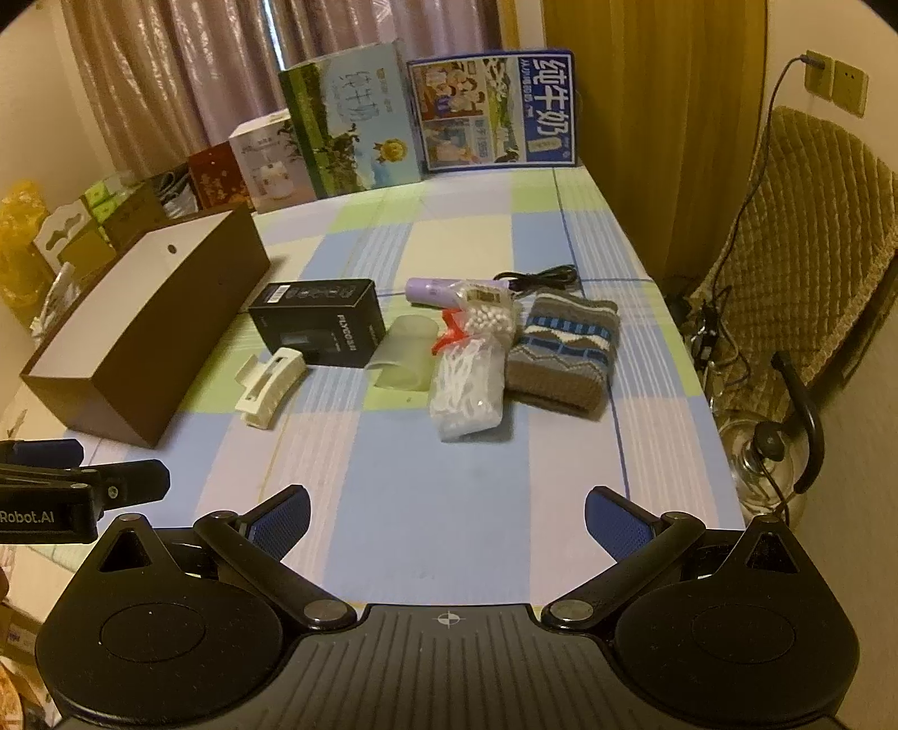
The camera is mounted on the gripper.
To pick up the knitted sock near [562, 358], how wide is it across? Spell it out. Nine centimetres.
In this picture, how far from the camera is the black box near [331, 320]? Spell it out. Thirty-seven centimetres.
Range to the purple tube near [431, 292]? Spell it out. Forty-four centimetres.
